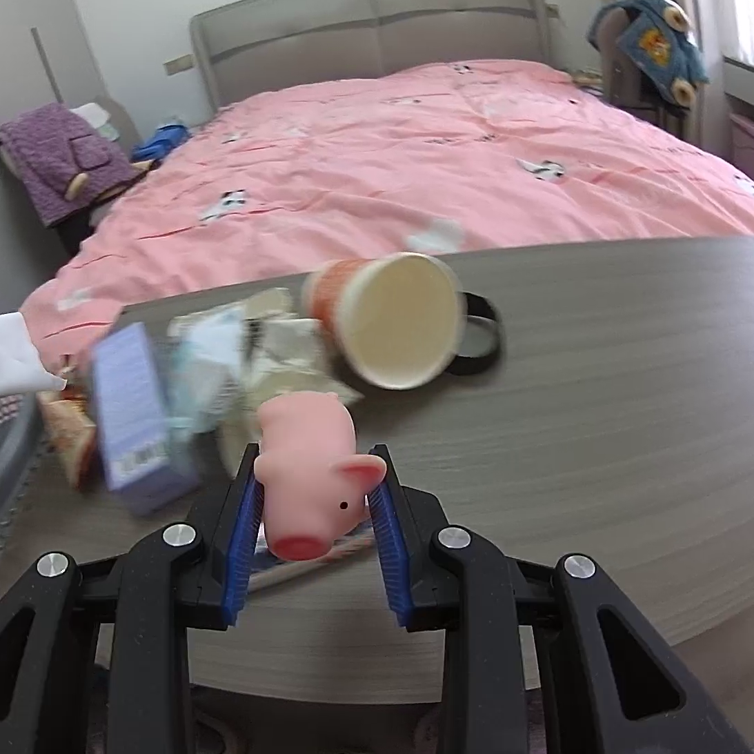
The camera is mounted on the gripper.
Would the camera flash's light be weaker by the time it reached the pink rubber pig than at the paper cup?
no
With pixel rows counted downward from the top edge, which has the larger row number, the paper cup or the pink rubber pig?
the pink rubber pig
